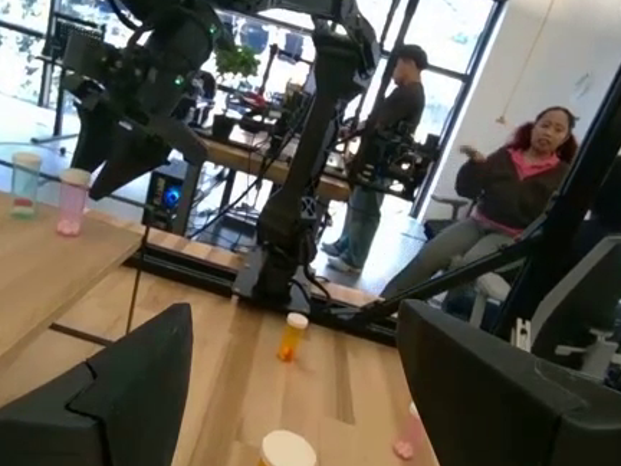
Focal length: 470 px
how far is the green bottle at (25, 180) in front of gripper along the direction its pointing -> 0.349 m
For alignment with the green bottle at (25, 180), is a rightward move of the end effector required? Yes or no? -> no
